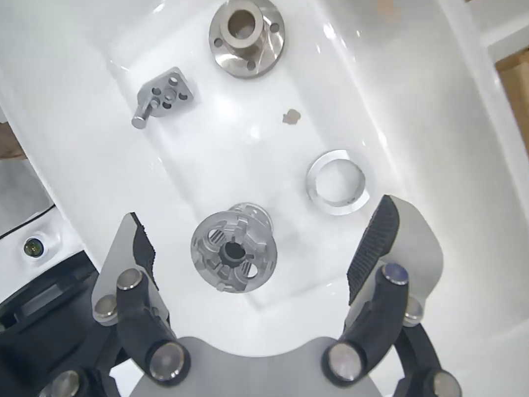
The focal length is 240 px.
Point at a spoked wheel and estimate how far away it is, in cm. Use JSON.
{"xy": [232, 254], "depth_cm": 15.9}
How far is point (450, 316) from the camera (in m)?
0.206
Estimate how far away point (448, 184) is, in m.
0.191
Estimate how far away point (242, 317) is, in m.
0.229
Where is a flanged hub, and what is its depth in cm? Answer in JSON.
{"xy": [246, 42], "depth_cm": 16.6}
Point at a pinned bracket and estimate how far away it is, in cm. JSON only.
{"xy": [166, 93], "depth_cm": 18.5}
